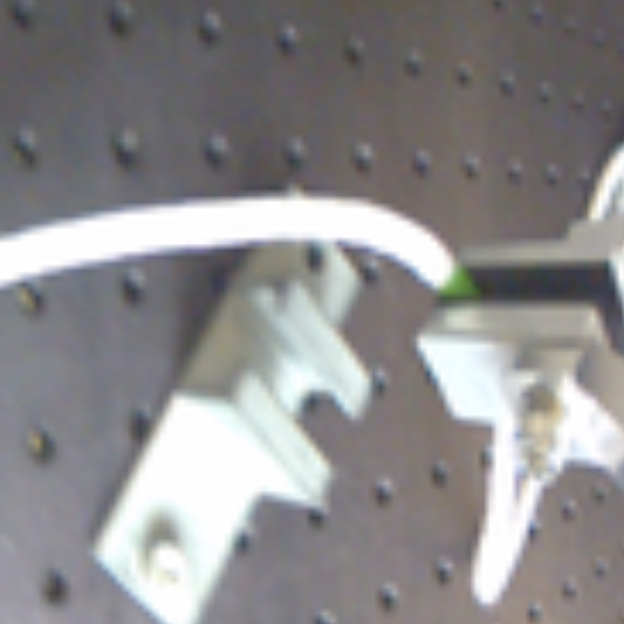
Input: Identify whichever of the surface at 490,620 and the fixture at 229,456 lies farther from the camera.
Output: The surface at 490,620.
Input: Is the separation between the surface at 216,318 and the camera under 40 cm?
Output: Yes.
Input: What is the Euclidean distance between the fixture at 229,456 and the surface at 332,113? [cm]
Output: 8.6 cm.
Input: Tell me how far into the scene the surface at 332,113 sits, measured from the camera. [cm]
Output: 22.2 cm.
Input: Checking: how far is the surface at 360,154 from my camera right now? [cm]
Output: 23.1 cm.
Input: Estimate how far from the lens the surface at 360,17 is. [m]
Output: 0.231 m.
